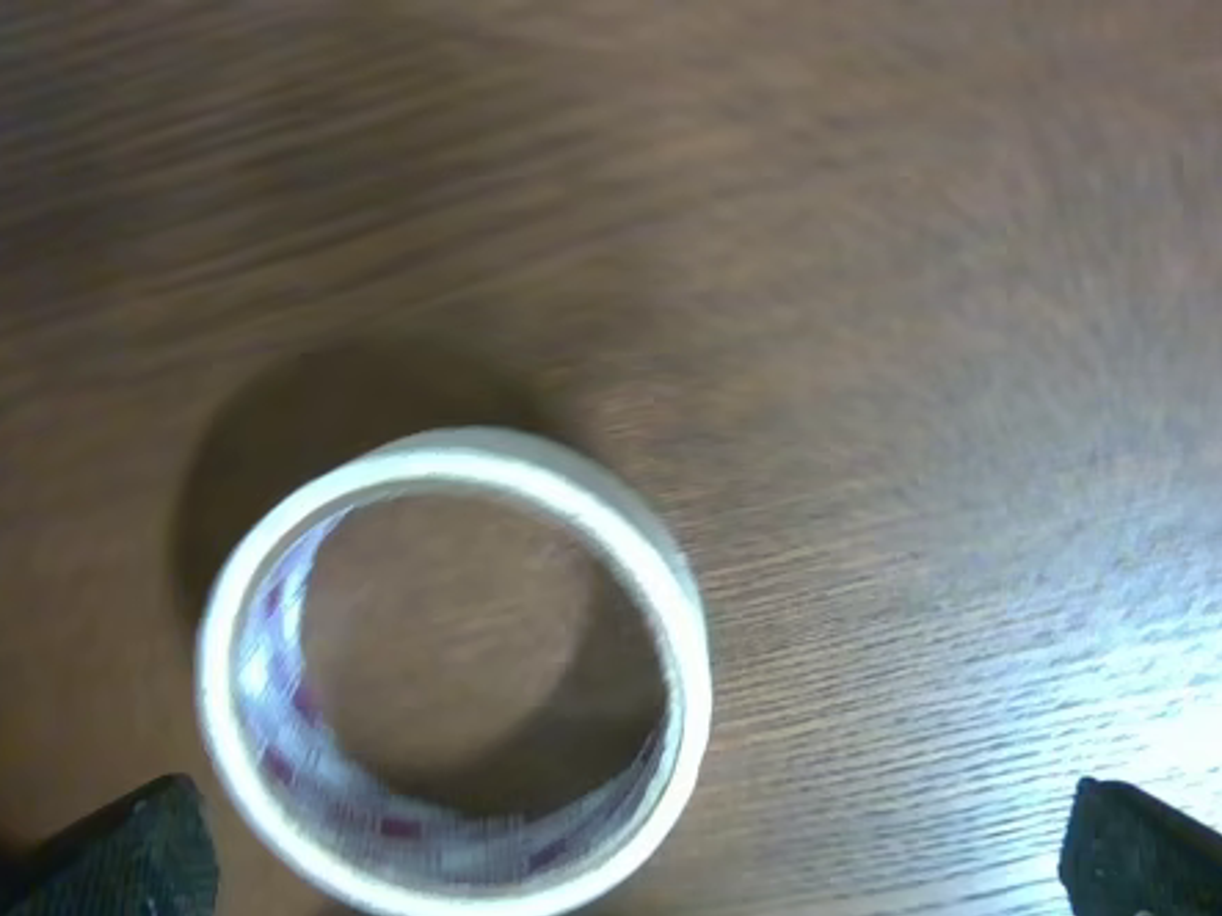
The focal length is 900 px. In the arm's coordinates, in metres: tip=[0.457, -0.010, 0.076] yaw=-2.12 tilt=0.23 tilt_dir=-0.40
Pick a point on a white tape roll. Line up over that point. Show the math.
White tape roll: at (428, 867)
Going straight down, the gripper lands at: (659, 622)
Gap right in the image ≈ -0.045 m
Gap up in the image ≈ -0.055 m
Image right, in the arm's axes = (cos(yaw), sin(yaw)) = (cos(-2.12), sin(-2.12)) = (-0.522, -0.853)
Image up, in the arm's axes = (-sin(yaw), cos(yaw)) = (0.853, -0.522)
Move = gap right × image right + gap up × image up = -0.045 × (-0.522, -0.853) + (-0.055) × (0.853, -0.522) = (-0.023, 0.067) m
Goal = tip + move = (0.457, -0.010) + (-0.023, 0.067) = (0.434, 0.057) m
Distance to move = √((-0.023)² + 0.067²) = 0.071 m
Lined up before moving (within 0.02 m)? 0.071 ≥ 0.02, so no
